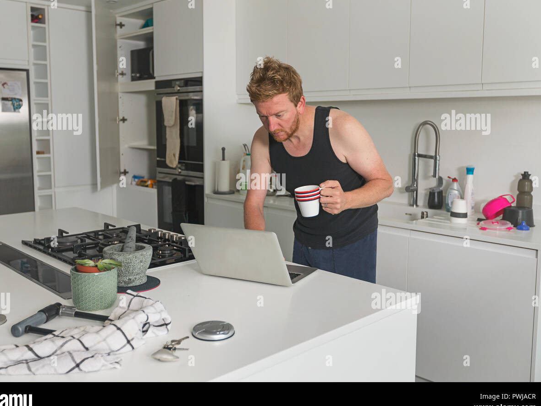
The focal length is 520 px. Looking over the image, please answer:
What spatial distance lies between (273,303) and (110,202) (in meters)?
3.88

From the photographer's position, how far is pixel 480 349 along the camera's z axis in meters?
2.42

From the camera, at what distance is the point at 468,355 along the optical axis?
2472 mm

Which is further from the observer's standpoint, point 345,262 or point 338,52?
point 338,52

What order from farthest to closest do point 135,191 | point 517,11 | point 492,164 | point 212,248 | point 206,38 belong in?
point 135,191
point 206,38
point 492,164
point 517,11
point 212,248

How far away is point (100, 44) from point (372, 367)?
3857 mm

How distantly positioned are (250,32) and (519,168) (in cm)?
205

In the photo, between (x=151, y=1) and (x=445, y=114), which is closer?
(x=445, y=114)

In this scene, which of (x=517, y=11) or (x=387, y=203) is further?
(x=387, y=203)

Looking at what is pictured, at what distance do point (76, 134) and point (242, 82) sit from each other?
1.81 meters

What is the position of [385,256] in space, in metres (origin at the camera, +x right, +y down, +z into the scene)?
(0.61, 0.28, 2.75)

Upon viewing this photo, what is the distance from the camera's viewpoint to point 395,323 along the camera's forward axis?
134 cm

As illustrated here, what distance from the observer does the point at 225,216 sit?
3684mm

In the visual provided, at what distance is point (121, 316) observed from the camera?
1.21 meters

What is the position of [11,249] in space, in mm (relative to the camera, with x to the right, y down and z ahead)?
(-1015, 181, 2009)

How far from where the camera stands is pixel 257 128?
161 inches

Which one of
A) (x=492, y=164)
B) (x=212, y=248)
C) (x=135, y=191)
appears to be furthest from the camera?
(x=135, y=191)

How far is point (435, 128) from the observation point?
305 cm

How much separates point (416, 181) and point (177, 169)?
1843 millimetres

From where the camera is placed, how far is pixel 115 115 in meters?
4.53

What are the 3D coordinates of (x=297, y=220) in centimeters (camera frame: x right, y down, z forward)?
(12, 7, 221)

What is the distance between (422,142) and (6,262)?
7.82 ft

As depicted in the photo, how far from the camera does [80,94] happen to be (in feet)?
15.4
